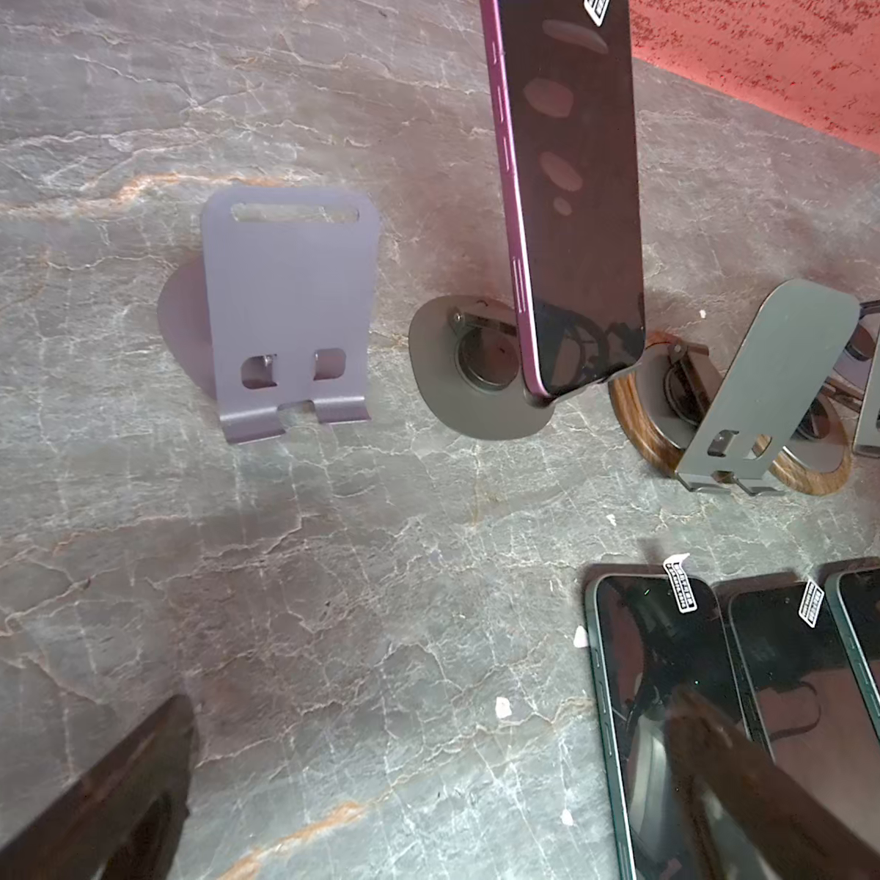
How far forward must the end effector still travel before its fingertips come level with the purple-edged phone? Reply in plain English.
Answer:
0.150 metres more.
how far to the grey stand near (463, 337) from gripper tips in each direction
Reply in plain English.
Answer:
It needs 0.020 metres to the right, 0.015 metres up and 0.190 metres forward.
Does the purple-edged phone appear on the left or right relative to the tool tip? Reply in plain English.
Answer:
Right, that's it.
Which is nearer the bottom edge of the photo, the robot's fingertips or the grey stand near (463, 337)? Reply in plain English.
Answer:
The robot's fingertips are closer to the bottom edge than the grey stand near (463, 337).
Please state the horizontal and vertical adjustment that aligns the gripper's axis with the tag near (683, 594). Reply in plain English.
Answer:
The alignment correction needed for the tag near (683, 594) in the gripper frame is 0.122 metres to the right and 0.081 metres down.
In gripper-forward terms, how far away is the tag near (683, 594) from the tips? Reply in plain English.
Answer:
0.117 metres or so.
